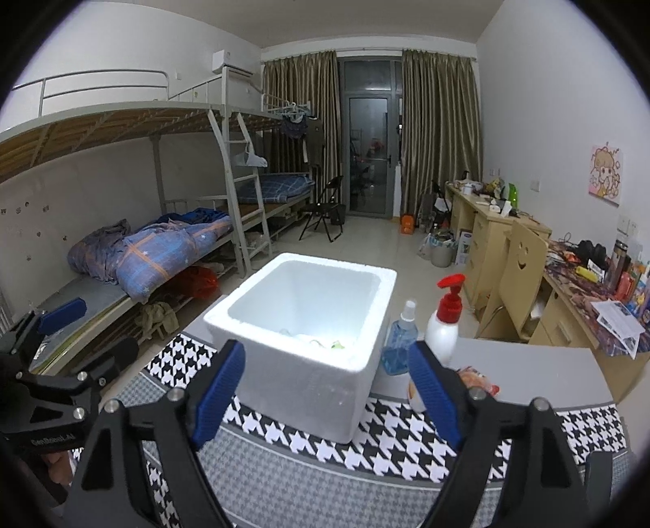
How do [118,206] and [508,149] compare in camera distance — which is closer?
[118,206]

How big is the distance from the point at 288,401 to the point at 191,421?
20.0 cm

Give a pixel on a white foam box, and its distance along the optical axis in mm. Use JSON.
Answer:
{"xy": [308, 377], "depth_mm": 205}

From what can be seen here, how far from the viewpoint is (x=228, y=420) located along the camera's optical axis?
28.4 centimetres

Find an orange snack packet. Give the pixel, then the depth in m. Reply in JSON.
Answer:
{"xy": [475, 379], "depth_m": 0.302}

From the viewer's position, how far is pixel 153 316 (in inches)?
52.80

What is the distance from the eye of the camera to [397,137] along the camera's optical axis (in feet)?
10.206

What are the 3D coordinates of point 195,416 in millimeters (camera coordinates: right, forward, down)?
(-42, 64, 45)

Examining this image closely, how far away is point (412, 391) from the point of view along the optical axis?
293mm

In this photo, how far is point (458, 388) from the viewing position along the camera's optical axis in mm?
77

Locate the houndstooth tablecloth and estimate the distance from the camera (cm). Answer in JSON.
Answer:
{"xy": [406, 446], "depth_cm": 24.8}

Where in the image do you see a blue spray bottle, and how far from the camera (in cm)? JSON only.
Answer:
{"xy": [400, 345], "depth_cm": 33.5}

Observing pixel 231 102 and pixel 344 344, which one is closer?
pixel 344 344

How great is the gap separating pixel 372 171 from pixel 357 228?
38.84 inches

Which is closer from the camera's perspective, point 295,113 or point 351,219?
point 295,113

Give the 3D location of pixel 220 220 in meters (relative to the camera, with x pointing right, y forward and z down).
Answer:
(-0.788, 1.725, -0.424)

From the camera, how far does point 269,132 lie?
3.384 m

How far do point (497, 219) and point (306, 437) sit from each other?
5.452ft

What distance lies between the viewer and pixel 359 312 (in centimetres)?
34.8

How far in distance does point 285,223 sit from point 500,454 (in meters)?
3.109

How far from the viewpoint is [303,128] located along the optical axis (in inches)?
97.62
